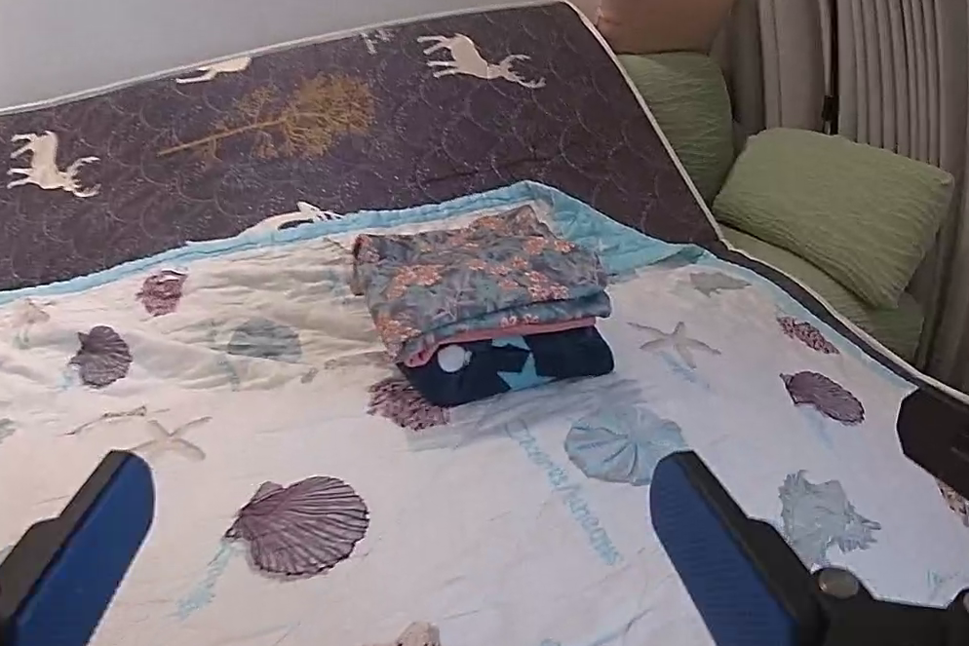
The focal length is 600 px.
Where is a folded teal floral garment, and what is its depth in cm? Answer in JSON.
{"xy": [483, 280], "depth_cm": 55.1}
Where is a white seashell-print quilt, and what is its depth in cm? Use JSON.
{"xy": [327, 610], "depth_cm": 35.0}
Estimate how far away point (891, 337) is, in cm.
79.2
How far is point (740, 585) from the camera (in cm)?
7.1
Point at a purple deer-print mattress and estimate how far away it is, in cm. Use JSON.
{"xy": [229, 142], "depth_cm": 116.3}
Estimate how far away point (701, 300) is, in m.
0.764
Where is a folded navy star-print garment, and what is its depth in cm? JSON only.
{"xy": [512, 364], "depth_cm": 55.5}
